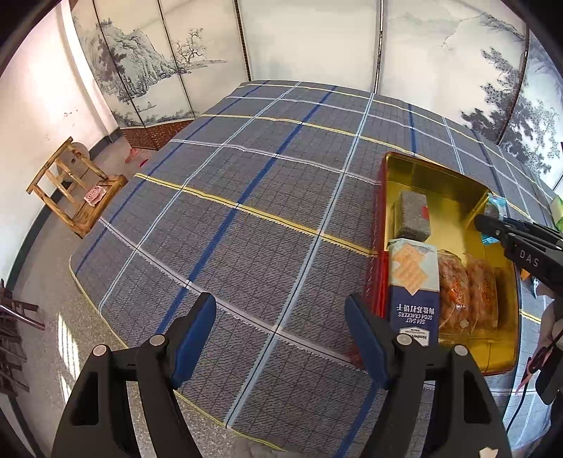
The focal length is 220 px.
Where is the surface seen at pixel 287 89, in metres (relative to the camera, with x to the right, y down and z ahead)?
(0.019, -0.395, 0.474)

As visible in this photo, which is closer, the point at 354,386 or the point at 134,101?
the point at 354,386

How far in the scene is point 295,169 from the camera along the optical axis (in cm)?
28.8

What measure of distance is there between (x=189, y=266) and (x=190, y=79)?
1.128m

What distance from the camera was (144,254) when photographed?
23.5cm

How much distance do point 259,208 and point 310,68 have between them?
67.2 centimetres

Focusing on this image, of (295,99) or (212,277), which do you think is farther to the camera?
(295,99)

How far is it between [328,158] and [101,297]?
14.77 inches

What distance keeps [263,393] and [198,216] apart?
8.34 inches

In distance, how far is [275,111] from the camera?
15.61 inches

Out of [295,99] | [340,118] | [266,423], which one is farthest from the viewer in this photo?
[295,99]

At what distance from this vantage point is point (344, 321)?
0.586ft

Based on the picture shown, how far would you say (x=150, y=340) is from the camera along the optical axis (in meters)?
0.068

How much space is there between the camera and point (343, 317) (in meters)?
0.181

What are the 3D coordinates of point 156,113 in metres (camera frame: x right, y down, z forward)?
(-0.832, -0.841, 1.100)

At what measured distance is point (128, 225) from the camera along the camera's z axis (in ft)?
0.872

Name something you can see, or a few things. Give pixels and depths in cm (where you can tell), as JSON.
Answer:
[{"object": "wooden stool", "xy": [73, 186]}, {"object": "red label", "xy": [425, 212], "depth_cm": 19.9}, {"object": "sea salt soda cracker pack", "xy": [415, 282], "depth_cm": 15.9}, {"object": "gold-lined red tin", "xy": [436, 175], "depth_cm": 22.1}]

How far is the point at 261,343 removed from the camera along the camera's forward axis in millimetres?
175
